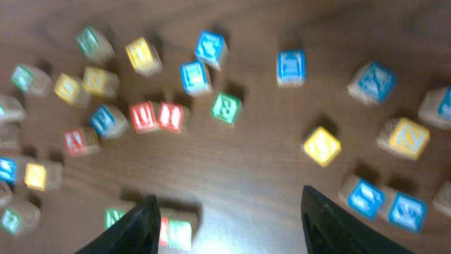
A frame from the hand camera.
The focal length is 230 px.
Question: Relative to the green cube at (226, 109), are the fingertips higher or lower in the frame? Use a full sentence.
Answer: The fingertips are lower in the frame.

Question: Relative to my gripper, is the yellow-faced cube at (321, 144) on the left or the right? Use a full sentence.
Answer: Compared with the jaws, the yellow-faced cube at (321, 144) is off to the right.

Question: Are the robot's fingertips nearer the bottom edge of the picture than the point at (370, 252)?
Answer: No.

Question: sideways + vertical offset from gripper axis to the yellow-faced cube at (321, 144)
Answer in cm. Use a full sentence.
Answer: To center the yellow-faced cube at (321, 144) on the tool axis, the gripper moves 10.9 cm to the right and 5.4 cm down.

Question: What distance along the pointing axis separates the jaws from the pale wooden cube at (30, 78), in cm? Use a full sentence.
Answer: The along-axis distance from the fingertips to the pale wooden cube at (30, 78) works out to 25.7 cm.

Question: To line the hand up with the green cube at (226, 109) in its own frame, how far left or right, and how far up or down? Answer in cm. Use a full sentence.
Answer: To line the gripper up with the green cube at (226, 109) in its own frame, it should move 0.3 cm to the right and 2.5 cm down.

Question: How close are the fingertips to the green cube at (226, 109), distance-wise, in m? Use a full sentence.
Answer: The separation between the fingertips and the green cube at (226, 109) measures 0.190 m.

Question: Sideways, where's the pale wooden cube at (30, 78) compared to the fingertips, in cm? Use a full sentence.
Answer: Seen from the wrist camera, the pale wooden cube at (30, 78) is offset from the fingertips by 28.4 cm to the left.

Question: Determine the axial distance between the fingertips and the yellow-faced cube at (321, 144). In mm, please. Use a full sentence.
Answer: The forward distance from the fingertips along the gripper's pointing direction to the yellow-faced cube at (321, 144) is 153 mm.

